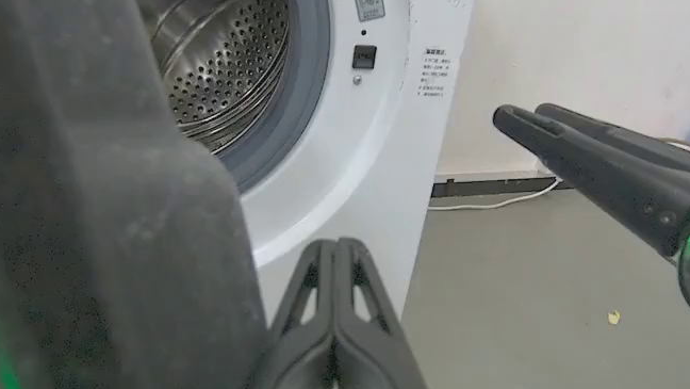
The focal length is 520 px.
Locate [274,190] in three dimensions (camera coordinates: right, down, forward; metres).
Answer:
(-0.069, -0.004, 0.524)

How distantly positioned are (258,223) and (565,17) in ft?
2.889

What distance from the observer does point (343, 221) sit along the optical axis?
21.50 inches

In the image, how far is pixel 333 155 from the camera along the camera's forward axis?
20.77 inches

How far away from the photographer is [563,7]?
3.568ft

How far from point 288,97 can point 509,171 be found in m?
0.863

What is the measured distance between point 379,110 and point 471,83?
638 millimetres

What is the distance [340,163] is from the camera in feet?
1.750

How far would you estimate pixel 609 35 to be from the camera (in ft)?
3.794

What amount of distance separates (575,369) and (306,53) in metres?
0.737

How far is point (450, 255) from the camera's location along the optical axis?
3.689 feet

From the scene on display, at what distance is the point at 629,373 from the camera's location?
90.5 centimetres

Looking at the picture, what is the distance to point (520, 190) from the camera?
1310 millimetres

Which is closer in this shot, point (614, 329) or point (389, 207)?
point (389, 207)

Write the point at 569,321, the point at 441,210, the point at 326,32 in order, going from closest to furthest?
1. the point at 326,32
2. the point at 569,321
3. the point at 441,210

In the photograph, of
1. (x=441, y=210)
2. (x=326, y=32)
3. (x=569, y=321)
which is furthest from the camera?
(x=441, y=210)

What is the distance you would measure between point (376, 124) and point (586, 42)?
82.9 centimetres

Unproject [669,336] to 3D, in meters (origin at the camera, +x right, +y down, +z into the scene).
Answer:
(0.677, 0.292, 1.031)

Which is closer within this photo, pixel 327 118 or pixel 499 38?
pixel 327 118

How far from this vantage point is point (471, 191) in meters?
1.253

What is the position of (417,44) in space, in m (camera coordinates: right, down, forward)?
(0.067, -0.136, 0.492)

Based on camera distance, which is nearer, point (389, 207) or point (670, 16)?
point (389, 207)

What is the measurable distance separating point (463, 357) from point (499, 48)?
620mm
